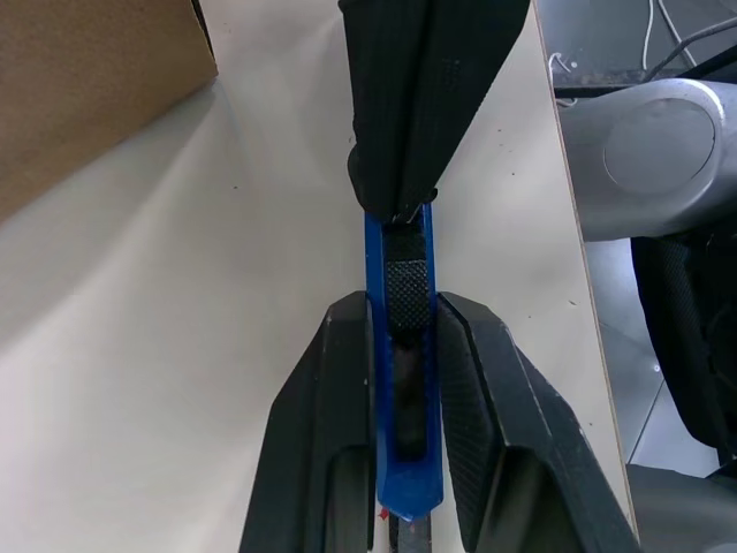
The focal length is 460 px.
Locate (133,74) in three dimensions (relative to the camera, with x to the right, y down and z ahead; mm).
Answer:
(-51, -44, 97)

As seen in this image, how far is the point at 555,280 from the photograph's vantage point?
0.402ft

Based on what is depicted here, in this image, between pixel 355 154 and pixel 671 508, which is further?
pixel 671 508

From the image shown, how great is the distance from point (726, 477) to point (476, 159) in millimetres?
268

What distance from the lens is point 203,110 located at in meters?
0.13

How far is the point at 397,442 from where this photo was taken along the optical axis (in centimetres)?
9.2

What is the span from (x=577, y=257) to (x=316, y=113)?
0.275ft

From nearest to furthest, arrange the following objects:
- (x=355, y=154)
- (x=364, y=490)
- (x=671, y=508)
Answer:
1. (x=364, y=490)
2. (x=355, y=154)
3. (x=671, y=508)

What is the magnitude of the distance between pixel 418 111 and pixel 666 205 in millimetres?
252

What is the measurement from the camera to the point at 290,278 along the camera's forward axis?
119 mm

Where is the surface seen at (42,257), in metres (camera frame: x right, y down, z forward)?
(-0.088, -0.005, 0.121)

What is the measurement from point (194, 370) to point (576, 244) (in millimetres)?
108

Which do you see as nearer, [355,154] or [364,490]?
[364,490]

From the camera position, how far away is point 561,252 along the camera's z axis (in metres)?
0.12

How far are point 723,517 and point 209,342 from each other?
0.29 meters

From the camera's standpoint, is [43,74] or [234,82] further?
[234,82]

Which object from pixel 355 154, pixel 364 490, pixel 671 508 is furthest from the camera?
pixel 671 508

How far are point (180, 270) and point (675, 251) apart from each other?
0.30 m

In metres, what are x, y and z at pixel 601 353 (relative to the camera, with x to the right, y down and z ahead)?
(0.062, 0.020, 0.119)

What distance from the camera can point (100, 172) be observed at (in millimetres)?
126

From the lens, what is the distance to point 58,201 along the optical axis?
12.4 centimetres

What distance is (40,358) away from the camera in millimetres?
117

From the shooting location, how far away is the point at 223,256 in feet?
0.40
